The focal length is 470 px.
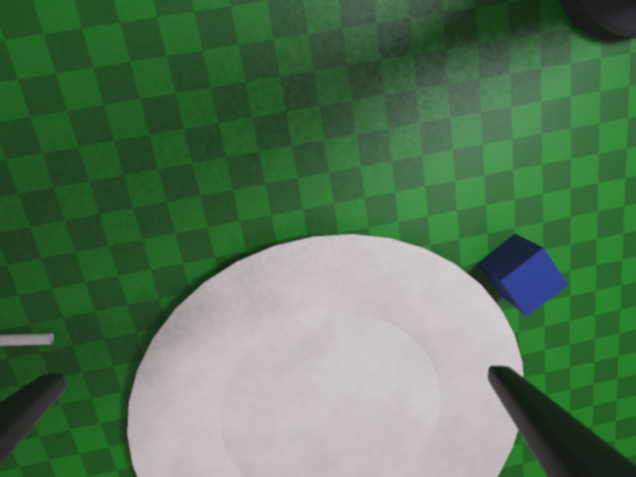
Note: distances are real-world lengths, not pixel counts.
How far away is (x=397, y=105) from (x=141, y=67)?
0.144 m

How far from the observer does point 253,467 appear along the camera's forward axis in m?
0.331

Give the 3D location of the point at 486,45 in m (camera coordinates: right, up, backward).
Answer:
(0.098, 0.112, -0.275)

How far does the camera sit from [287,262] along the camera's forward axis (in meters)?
0.281

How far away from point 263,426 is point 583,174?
0.270 m

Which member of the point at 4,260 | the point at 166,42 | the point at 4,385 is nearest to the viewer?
the point at 166,42

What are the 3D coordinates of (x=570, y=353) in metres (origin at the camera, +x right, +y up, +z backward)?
(0.185, -0.084, -0.345)

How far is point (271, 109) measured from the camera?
0.269 metres

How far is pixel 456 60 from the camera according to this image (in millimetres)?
275

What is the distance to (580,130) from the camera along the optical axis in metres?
0.297

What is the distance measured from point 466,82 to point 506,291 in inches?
5.07

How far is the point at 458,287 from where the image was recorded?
301mm

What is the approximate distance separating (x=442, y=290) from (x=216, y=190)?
6.07 inches

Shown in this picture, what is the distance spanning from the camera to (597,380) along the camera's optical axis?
355mm

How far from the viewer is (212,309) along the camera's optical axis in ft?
0.929

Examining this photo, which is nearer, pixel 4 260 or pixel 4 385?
pixel 4 260
